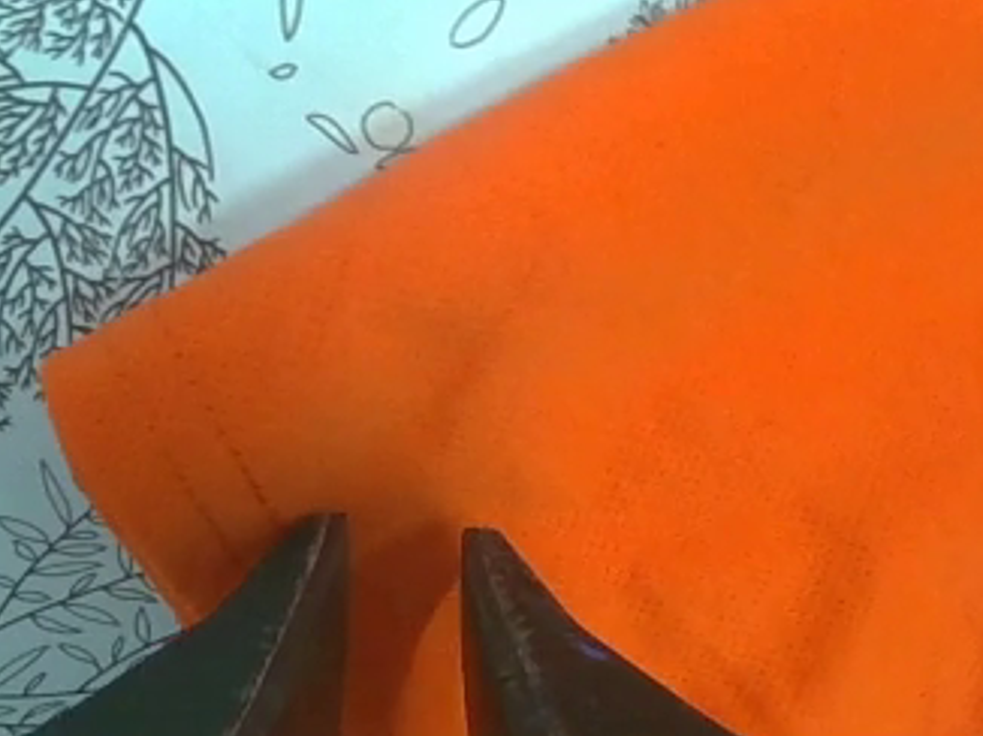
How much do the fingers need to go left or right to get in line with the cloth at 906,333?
right 2.6 inches
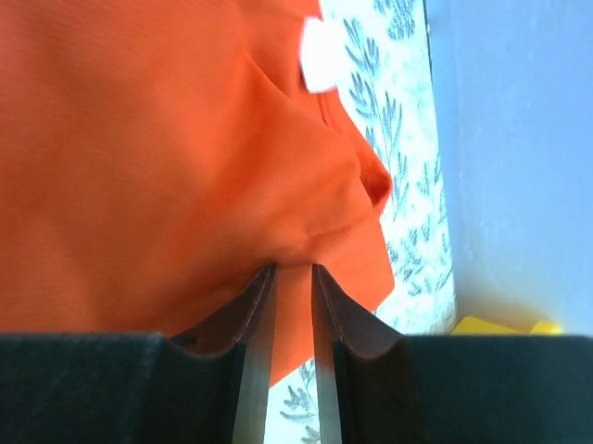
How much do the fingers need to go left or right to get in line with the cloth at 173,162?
left 1.5 inches
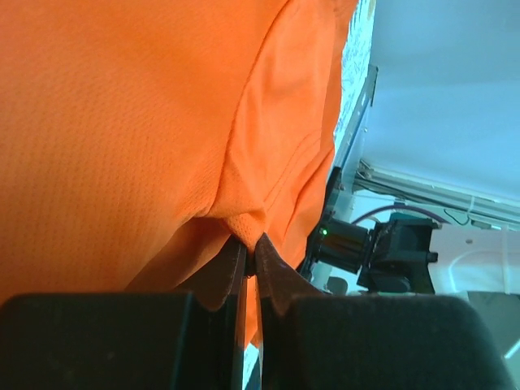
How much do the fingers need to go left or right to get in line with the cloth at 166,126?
left 0.9 inches
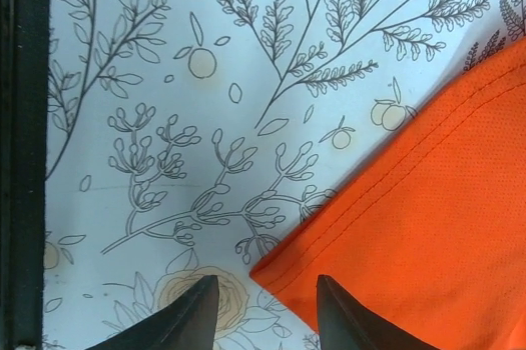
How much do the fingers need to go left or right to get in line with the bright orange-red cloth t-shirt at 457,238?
right 3.1 inches
